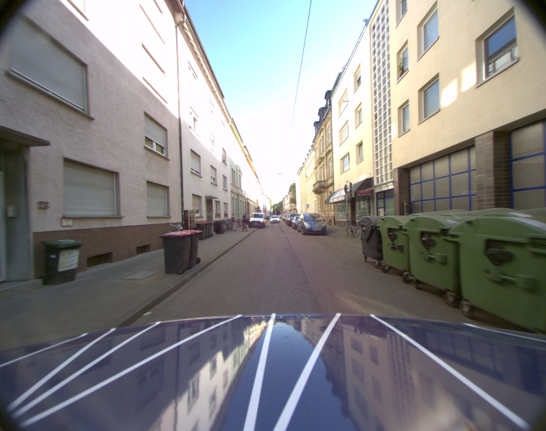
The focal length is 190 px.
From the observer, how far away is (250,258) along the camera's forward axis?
24.8ft

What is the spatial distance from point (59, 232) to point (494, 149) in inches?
463

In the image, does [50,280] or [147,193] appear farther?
[147,193]

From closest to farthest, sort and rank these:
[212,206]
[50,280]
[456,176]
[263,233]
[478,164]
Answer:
1. [50,280]
2. [478,164]
3. [456,176]
4. [212,206]
5. [263,233]

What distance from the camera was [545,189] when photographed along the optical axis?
16.1 feet

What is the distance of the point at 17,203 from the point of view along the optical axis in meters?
3.74

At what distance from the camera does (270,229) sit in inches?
843

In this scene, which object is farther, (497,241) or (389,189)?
(389,189)

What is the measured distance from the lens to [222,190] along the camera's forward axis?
18.3 meters

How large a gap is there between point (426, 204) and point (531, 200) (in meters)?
3.77

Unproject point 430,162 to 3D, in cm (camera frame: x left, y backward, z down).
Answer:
(-777, -952, -275)

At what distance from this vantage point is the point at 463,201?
7102 millimetres

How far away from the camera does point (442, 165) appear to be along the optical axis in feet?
31.3

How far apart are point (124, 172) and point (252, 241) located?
7814mm

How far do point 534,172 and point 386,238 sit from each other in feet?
15.3

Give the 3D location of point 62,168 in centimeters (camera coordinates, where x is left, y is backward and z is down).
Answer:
(526, -478, -122)

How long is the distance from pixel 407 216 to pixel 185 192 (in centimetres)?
1195

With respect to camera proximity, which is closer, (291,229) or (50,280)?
(50,280)

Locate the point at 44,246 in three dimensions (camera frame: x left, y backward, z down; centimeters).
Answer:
(502, -420, 63)

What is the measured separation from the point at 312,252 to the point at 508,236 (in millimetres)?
6311

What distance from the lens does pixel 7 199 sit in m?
3.70

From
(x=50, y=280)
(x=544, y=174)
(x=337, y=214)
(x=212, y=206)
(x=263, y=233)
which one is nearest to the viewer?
(x=50, y=280)

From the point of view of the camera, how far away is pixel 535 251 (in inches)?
74.2
